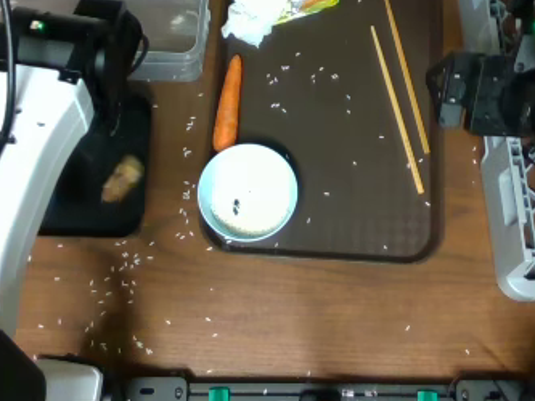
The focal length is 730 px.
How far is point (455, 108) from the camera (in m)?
0.63
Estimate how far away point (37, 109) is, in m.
0.49
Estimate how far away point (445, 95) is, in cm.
62.3
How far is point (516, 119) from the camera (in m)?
0.59
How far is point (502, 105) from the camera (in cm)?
60.5
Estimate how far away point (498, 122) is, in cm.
61.3
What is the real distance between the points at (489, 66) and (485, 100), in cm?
2.8
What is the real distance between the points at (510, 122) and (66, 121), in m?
0.35
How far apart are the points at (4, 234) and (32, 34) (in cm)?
15.2
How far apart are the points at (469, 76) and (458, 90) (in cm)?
1.5
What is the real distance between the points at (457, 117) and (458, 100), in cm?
1.9
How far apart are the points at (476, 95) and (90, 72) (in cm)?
30.7
